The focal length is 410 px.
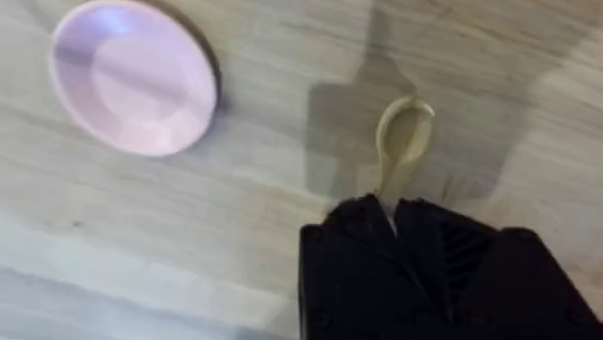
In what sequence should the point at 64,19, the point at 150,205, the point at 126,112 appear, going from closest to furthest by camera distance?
the point at 64,19 < the point at 126,112 < the point at 150,205

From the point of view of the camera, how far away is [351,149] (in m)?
0.227

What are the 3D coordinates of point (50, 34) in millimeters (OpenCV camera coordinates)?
(-121, -65, 197)

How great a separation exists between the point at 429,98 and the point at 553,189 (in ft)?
0.311

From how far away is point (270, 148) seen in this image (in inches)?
8.99

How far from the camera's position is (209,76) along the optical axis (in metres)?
0.194

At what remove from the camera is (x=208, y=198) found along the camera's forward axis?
9.83 inches

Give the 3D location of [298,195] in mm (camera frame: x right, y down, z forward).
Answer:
(-2, 15, 245)

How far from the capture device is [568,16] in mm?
184

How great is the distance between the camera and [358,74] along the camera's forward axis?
7.97 inches

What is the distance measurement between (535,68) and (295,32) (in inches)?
4.47

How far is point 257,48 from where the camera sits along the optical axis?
0.197 metres

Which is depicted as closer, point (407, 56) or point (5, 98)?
point (407, 56)

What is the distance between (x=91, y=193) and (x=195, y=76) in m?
0.113

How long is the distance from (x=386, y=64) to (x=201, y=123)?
0.095 metres

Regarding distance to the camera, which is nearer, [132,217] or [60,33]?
[60,33]

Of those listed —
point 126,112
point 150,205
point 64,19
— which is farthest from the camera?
point 150,205

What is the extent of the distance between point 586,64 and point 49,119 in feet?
0.893

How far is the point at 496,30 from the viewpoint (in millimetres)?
188

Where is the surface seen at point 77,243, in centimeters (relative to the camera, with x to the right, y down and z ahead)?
(-15.2, 5.0, 27.7)

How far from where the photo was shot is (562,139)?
0.714ft

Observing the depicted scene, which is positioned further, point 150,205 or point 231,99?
point 150,205

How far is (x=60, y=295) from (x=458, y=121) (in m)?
0.303
